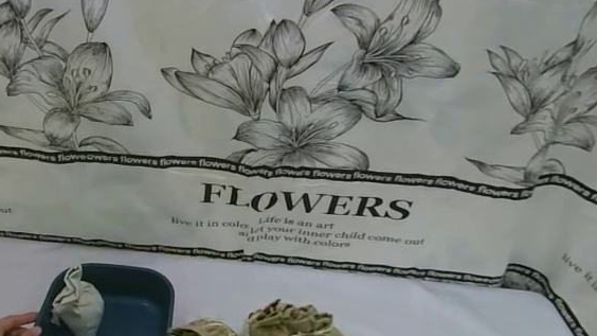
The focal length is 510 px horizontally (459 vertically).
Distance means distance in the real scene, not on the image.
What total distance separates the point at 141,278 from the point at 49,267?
0.165 meters

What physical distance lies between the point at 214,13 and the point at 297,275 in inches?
18.89

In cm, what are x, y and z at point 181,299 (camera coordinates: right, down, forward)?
(-16.7, 21.1, 73.1)

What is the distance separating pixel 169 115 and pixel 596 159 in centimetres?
55.2

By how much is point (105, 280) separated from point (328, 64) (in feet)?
1.389

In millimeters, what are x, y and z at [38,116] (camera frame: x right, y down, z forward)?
(-323, -71, 585)

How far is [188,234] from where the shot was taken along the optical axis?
77.6cm

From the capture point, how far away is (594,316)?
84.0 centimetres

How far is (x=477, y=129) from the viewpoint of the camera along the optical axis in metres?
0.680

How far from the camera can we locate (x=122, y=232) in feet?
2.488

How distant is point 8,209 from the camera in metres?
0.698

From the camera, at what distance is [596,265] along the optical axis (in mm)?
828

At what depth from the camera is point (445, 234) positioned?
0.812m

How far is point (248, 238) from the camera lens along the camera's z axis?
78.6cm

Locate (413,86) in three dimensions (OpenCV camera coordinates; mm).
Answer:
(132, -108, 648)

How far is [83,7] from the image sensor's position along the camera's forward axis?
50.7 cm
